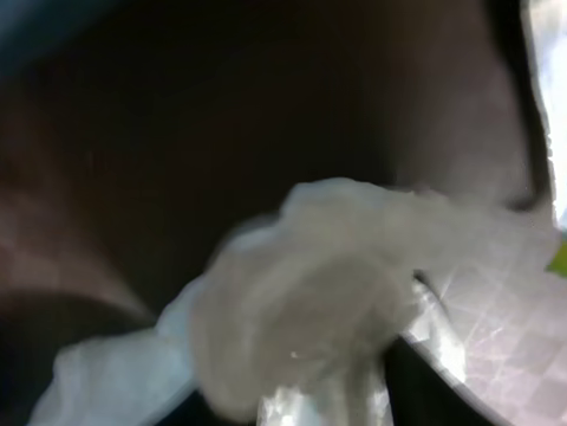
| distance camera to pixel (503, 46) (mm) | 77 |
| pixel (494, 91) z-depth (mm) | 80 |
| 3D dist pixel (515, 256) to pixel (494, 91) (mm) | 41 |
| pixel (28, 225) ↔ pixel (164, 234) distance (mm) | 37 |
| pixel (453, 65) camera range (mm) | 79 |
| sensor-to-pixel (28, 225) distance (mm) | 107 |
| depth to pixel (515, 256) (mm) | 91 |
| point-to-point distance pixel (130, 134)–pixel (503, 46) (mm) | 86 |
